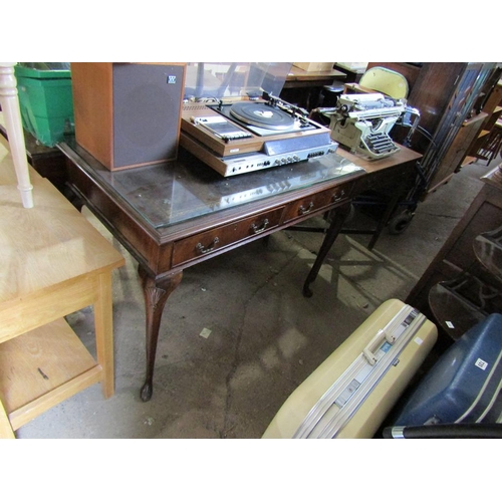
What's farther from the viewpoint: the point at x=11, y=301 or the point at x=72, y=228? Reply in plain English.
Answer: The point at x=72, y=228 is the farther one.
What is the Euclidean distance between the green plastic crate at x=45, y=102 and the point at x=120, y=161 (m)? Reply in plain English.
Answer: roughly 0.35 m
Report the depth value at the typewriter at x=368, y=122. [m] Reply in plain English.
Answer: I'd estimate 2.13 m.
